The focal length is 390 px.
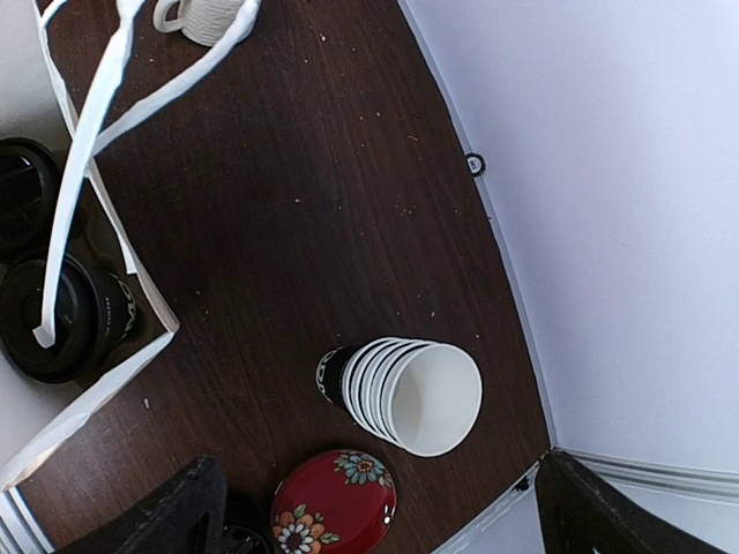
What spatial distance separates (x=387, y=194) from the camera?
0.498 metres

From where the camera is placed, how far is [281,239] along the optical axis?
420mm

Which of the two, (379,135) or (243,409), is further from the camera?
(379,135)

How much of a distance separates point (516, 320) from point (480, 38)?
1.464 feet

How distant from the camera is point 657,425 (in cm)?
45.4

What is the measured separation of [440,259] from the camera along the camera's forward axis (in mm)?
528

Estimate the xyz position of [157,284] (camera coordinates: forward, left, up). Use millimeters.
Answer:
(349, 217, -10)

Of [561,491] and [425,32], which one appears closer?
[561,491]

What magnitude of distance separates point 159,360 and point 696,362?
2.107 ft

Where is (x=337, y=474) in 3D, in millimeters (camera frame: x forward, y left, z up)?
(407, 43, -229)

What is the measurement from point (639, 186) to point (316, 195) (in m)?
0.400

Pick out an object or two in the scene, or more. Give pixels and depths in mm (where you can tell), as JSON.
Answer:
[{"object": "white ceramic mug", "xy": [208, 15], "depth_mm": 344}, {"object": "red flowered plate", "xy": [335, 502], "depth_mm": 400}, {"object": "black lidded paper cup", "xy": [58, 311]}]

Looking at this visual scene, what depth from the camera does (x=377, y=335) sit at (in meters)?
0.464

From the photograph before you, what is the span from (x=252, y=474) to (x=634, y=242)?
53.7 cm

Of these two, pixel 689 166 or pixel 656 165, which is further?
pixel 656 165

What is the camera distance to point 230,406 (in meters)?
0.368

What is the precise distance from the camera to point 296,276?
0.423m

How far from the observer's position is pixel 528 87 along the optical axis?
48.5 centimetres
